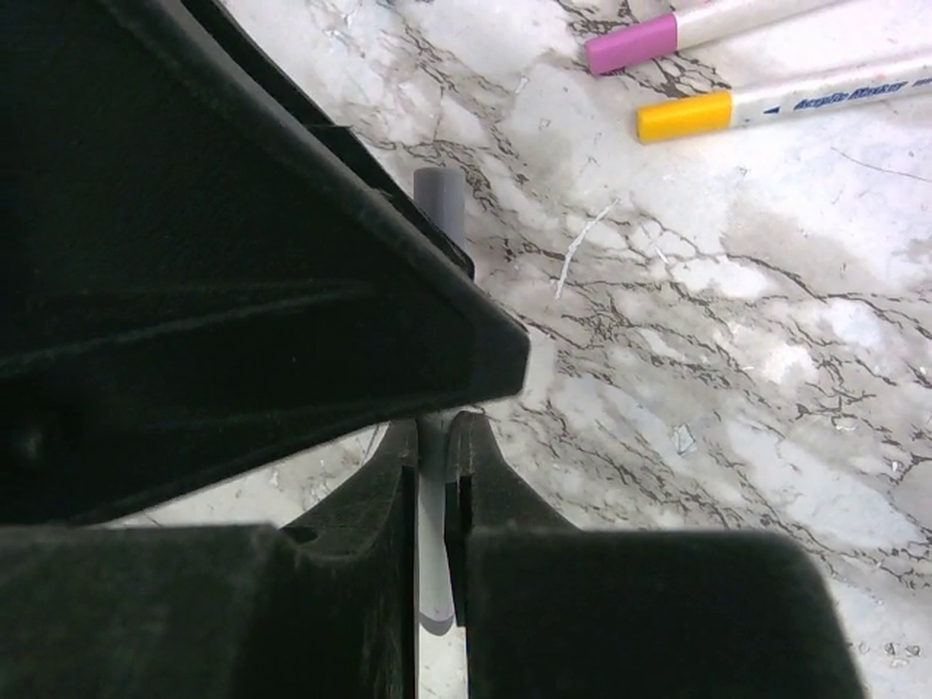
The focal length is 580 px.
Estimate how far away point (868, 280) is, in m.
0.198
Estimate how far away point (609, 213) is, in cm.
21.4
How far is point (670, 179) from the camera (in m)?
0.208
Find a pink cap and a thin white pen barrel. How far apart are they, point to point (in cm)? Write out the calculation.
Pink cap: at (642, 42), depth ≈ 19.6 cm
Thin white pen barrel: at (862, 83), depth ≈ 18.3 cm
Gap across the image ≈ 7.0 cm
Depth gap = 19.6 − 18.3 = 1.3 cm
Distance = √(gap across the image² + depth gap²) = √(7.0² + 1.3²) = 7.1 cm
